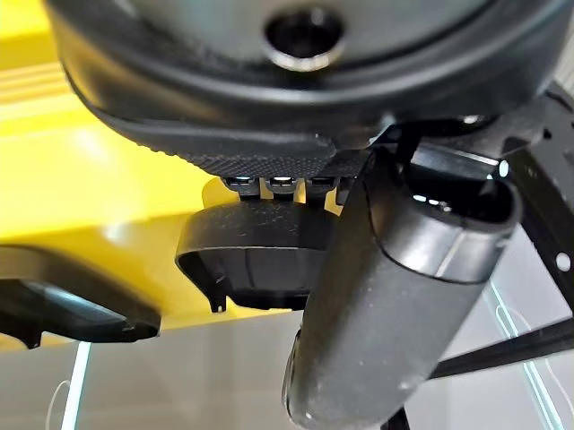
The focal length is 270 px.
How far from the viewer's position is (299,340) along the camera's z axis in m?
0.098

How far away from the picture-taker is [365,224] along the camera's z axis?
0.211 feet

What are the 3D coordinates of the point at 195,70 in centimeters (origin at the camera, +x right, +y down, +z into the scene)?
(-1.9, -2.8, 4.9)

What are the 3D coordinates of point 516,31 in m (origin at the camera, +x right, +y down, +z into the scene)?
(0.034, -0.030, 0.041)

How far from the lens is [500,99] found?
5.0 cm

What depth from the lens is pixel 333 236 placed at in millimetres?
76

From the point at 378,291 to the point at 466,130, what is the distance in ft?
0.127

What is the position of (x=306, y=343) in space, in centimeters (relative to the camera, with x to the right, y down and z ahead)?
(0.2, 3.7, 8.5)

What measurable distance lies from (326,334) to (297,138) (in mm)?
53

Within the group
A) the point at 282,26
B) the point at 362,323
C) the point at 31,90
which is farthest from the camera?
the point at 31,90

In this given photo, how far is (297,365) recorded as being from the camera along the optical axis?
0.300ft

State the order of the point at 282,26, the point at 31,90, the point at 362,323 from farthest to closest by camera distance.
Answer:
the point at 31,90 > the point at 362,323 > the point at 282,26

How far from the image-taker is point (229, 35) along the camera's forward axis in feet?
0.152

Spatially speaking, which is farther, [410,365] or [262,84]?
[410,365]

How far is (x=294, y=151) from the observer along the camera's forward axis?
6.5 centimetres

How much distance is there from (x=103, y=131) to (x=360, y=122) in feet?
0.564

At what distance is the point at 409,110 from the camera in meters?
0.054

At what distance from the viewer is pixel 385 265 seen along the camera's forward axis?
0.191 ft

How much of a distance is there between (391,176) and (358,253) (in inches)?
0.77

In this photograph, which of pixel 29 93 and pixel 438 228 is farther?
pixel 29 93

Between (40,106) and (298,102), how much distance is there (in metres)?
0.172

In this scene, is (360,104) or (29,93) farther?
(29,93)
